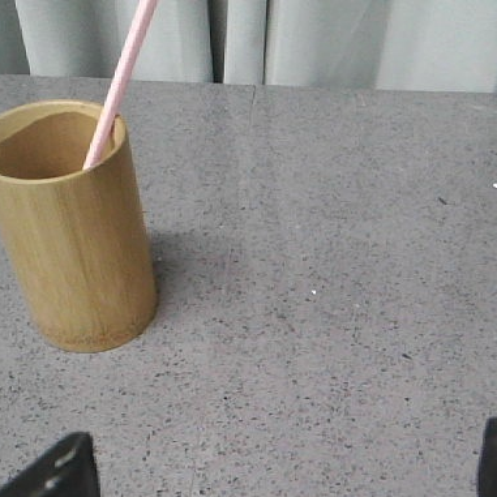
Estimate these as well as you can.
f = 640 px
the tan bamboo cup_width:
3.0 inches.
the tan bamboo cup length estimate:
5.8 inches.
